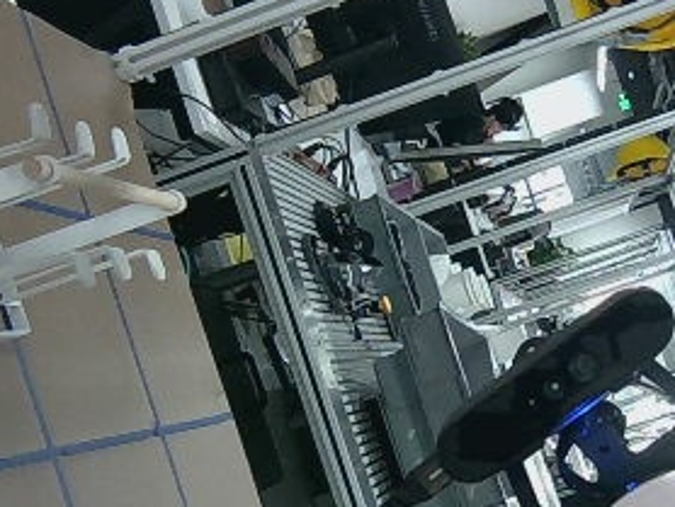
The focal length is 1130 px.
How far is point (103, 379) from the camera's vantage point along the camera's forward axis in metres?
1.14

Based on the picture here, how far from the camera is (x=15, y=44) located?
1.24 m

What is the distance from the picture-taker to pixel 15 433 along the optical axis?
94.8 centimetres

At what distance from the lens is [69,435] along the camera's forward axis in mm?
1029

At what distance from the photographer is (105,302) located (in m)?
1.21

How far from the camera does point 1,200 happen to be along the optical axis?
811 mm

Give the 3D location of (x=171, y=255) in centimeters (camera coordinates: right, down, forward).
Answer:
(-20.5, 0.5, 145.7)

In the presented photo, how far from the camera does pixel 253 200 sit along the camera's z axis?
203.4cm

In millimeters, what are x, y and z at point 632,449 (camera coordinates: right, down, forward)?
(92, 61, 342)

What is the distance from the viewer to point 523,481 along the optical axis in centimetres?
34.7

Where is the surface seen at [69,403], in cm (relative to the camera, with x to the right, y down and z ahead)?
(-24.0, 13.8, 105.2)

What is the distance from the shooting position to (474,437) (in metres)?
0.34
